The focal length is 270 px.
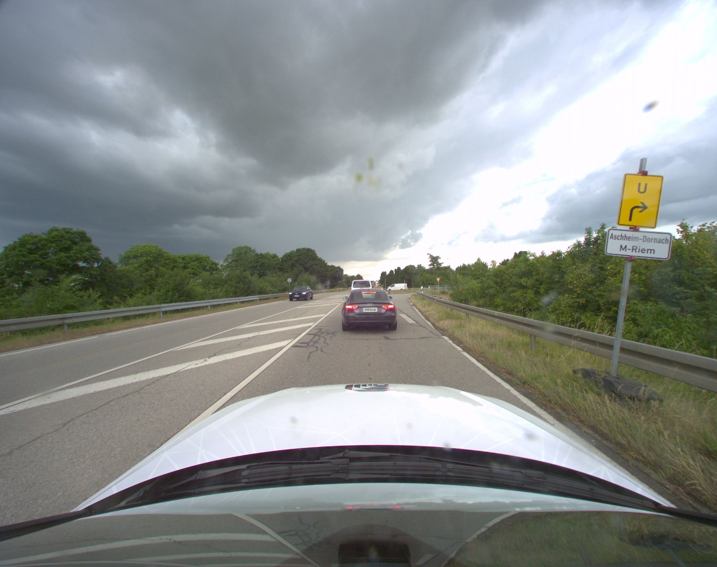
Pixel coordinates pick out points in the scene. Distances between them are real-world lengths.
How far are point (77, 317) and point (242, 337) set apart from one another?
19.6ft

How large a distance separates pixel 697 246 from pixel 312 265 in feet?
215

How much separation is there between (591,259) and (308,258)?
62.4m

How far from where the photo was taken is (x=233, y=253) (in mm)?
72838

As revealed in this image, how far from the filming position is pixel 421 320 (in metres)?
11.2

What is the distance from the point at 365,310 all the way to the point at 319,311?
8381mm

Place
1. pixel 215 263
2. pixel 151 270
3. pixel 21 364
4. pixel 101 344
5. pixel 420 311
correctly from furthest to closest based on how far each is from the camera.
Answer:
pixel 215 263
pixel 151 270
pixel 420 311
pixel 101 344
pixel 21 364

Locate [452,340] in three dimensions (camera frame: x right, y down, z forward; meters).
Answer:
(2.37, 1.54, 7.15)

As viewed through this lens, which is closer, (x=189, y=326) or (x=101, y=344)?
(x=101, y=344)

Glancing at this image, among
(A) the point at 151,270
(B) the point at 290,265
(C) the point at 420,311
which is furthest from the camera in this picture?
(B) the point at 290,265

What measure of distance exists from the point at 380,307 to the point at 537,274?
67.4 ft

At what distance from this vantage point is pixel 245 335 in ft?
27.2

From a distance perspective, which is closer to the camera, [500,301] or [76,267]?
[500,301]

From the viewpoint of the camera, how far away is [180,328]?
991cm

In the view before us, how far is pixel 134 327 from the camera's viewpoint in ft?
33.8

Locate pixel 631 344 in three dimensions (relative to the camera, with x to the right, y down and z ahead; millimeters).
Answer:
(5388, 1243, 5385)

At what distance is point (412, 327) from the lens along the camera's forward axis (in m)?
9.60

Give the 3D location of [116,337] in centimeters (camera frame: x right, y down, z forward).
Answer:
(-776, 171, 845)

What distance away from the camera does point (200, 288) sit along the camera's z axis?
64.0 feet

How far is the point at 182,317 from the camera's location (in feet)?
43.0

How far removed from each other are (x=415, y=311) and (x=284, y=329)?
7.92 m

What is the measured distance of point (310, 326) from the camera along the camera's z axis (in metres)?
9.86

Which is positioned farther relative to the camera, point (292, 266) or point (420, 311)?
point (292, 266)
